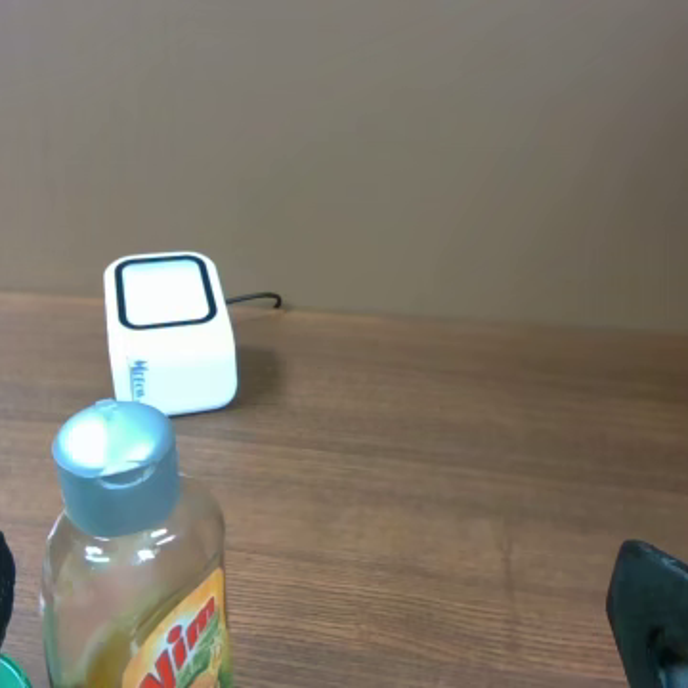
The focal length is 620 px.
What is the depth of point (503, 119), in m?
0.53
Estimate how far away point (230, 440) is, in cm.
43.5
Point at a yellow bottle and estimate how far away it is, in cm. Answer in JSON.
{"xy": [132, 576], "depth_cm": 16.2}
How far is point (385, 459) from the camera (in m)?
0.42
